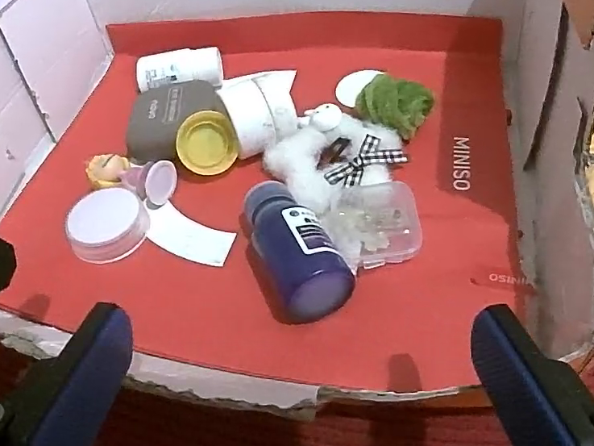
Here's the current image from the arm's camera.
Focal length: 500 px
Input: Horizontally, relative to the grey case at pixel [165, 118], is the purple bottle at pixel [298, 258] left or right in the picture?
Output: right
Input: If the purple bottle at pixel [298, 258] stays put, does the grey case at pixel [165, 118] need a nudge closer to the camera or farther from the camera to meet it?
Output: closer
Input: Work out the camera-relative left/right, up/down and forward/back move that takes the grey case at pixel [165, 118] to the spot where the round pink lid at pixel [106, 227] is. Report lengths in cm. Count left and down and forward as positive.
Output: (1.6, 5.2, -4.1)
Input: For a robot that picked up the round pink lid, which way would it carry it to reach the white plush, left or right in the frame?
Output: right
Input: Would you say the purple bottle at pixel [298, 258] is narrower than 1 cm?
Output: no
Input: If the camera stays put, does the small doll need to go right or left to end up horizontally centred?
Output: right
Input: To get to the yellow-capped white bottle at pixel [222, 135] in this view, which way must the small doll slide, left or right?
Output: right
